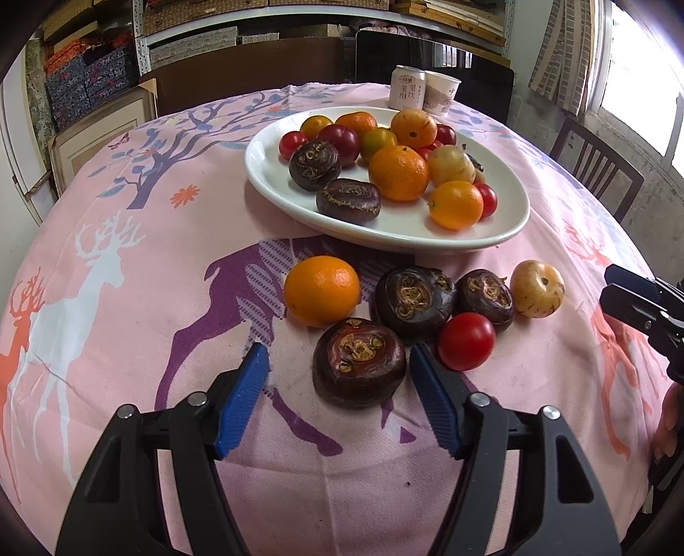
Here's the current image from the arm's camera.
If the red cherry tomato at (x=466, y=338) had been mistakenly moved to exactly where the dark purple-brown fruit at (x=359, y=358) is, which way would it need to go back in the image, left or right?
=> Right.
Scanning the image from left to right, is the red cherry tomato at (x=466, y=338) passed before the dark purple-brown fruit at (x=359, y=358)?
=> No.
